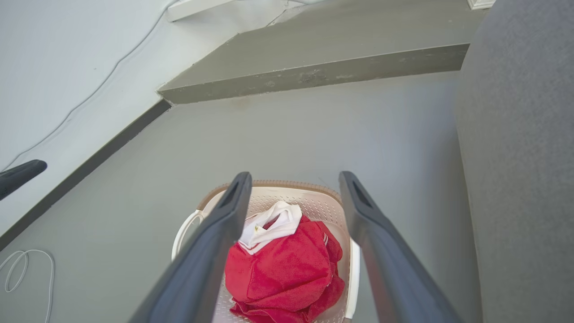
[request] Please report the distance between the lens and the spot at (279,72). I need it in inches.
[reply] Around 24.3 inches.
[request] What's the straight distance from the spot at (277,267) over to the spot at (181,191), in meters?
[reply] Just about 0.413 meters.
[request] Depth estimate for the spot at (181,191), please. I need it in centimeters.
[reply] Roughly 62.4 centimeters.
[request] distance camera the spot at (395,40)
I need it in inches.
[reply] I'd estimate 20.3 inches.
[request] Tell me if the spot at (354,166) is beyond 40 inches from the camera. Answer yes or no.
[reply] No.
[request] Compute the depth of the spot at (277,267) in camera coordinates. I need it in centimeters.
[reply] Estimated at 33.6 centimeters.
